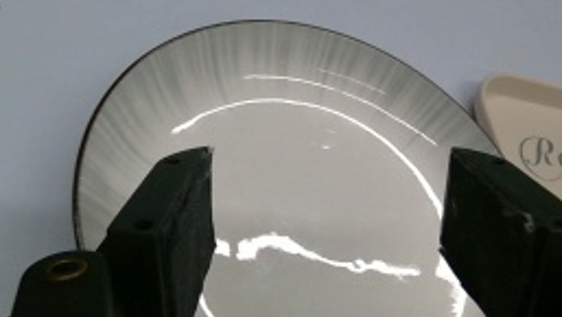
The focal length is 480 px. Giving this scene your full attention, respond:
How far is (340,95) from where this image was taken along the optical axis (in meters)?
0.230

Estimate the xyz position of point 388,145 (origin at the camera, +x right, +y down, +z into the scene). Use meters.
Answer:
(0.052, -0.006, 0.229)

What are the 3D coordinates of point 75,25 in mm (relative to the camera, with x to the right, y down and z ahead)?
(-90, -58, 214)

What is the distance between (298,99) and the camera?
22.5 centimetres

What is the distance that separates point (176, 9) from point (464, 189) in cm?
18.7

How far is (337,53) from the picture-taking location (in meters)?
0.226

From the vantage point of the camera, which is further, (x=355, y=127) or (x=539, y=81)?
(x=539, y=81)

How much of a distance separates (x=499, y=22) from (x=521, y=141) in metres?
0.116

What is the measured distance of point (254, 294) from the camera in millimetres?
166

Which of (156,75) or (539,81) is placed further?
(539,81)

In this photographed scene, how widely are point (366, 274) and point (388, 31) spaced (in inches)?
6.43

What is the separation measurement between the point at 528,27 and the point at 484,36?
56 millimetres

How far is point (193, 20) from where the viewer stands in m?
0.241

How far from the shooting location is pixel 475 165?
97mm

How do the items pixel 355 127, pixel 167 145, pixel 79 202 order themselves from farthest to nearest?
pixel 355 127
pixel 167 145
pixel 79 202

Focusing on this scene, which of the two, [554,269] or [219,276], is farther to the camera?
[219,276]

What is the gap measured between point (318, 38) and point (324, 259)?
102 mm

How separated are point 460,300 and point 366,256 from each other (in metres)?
0.045

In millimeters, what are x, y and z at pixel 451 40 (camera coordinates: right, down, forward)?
(111, -76, 308)

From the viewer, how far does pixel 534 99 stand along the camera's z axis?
29.5cm

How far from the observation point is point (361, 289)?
18.1 cm

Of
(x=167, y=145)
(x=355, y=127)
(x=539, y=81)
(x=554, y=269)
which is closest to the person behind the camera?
(x=554, y=269)

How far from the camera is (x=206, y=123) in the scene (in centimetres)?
20.1
